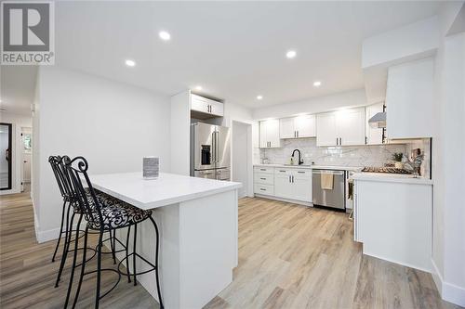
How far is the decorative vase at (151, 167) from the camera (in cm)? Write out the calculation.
Opposite edges: (150, 156), (150, 178)
Real span ≈ 24.8 cm
Span in the image = 178 - 156 = 22 px
Focal length ≈ 190 px
Distance from the camera = focal length × real span / span in the image = 190 × 24.8 / 22 = 214.2 cm
